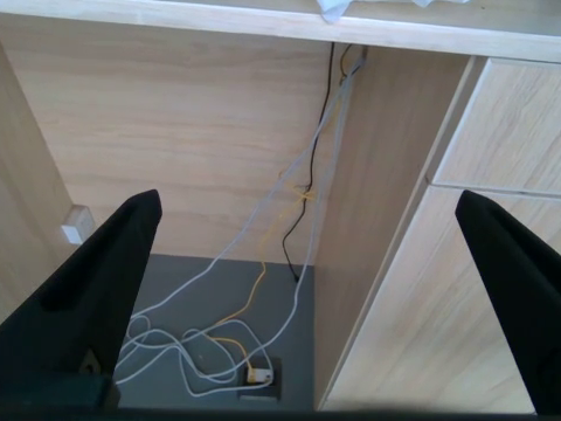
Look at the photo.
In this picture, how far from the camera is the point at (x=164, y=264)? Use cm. 124.7
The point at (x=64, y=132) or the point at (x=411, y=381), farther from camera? point at (x=64, y=132)
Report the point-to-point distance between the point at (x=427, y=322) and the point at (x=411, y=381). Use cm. 22.5
